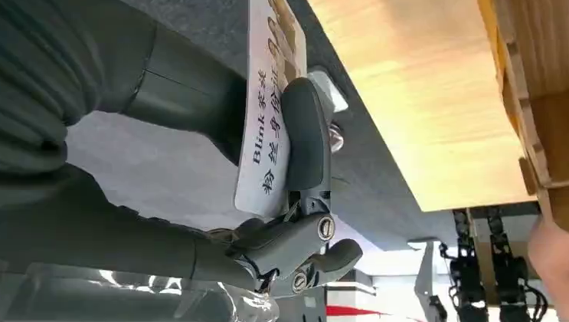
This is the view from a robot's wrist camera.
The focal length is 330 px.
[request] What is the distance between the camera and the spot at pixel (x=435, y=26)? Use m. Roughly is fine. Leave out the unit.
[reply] 0.23
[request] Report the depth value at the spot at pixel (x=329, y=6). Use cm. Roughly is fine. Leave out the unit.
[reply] 22
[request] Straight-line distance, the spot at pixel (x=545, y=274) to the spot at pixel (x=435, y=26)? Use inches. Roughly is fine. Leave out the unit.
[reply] 24
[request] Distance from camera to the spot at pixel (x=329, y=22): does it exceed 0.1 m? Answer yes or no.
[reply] Yes.
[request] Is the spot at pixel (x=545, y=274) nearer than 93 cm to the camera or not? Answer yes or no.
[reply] Yes.
